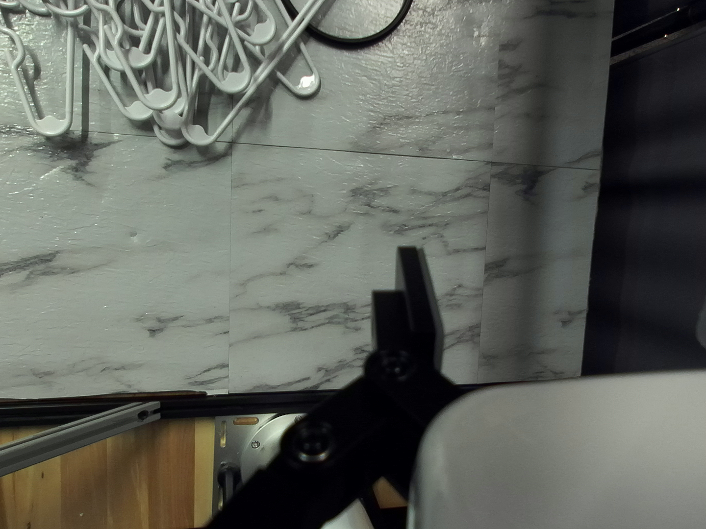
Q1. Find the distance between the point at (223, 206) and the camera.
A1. 56.6 cm

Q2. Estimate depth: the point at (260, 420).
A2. 60.0 cm

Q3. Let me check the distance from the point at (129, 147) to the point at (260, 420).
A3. 33.2 cm

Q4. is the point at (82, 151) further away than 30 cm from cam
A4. yes

